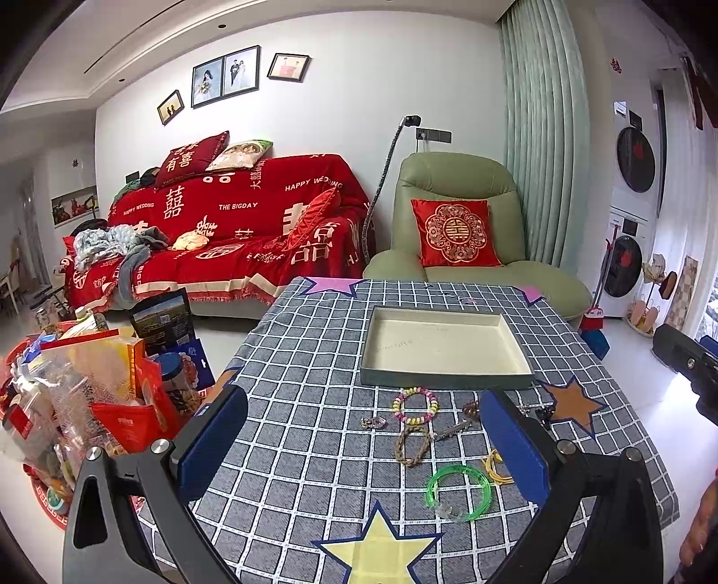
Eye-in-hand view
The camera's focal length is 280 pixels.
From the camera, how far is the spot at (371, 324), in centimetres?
The spot at (371, 324) sits about 56.0 centimetres away.

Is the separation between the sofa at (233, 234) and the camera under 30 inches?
No.

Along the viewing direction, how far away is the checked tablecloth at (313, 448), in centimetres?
Maybe 32.1 centimetres.

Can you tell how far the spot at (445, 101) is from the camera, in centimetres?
It's 153.0 centimetres away.

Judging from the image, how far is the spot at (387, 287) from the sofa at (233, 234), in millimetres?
Somewhere around 1410 millimetres.

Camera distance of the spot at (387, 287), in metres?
Looks like 0.763 metres.

